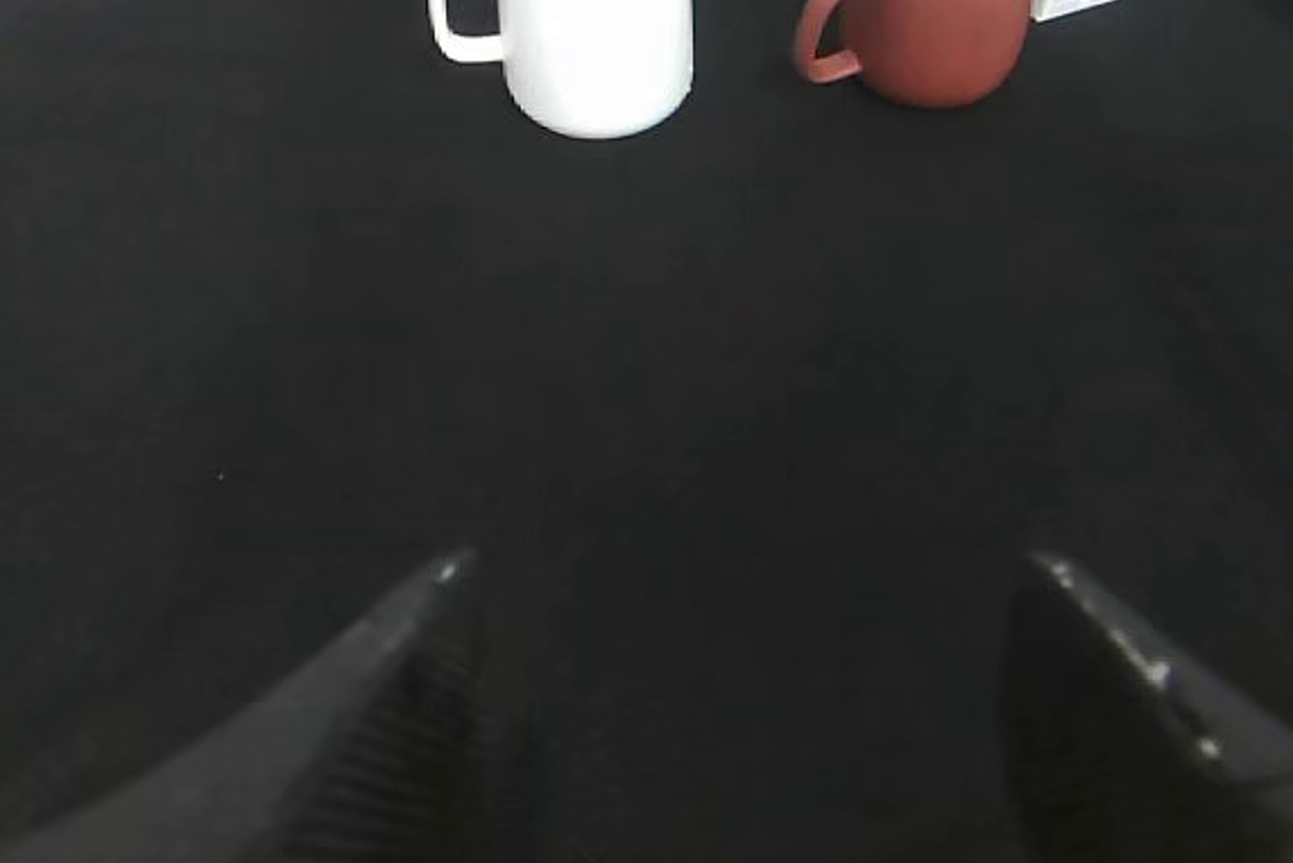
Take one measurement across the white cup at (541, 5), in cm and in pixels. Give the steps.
Physical size ~ 11.1 cm
Edge pixels: (429, 5), (689, 5)
Size in pixels = 689 - 429 = 260 px
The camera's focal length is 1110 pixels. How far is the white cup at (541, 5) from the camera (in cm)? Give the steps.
Depth = focal length * physical size / size in pixels = 1110 * 11.1 / 260 = 47.4 cm
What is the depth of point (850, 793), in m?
0.310
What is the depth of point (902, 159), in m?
0.492
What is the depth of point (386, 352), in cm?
40.9
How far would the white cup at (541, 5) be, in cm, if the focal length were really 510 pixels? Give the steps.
Depth = focal length * physical size / size in pixels = 510 * 11.1 / 260 = 21.8 cm
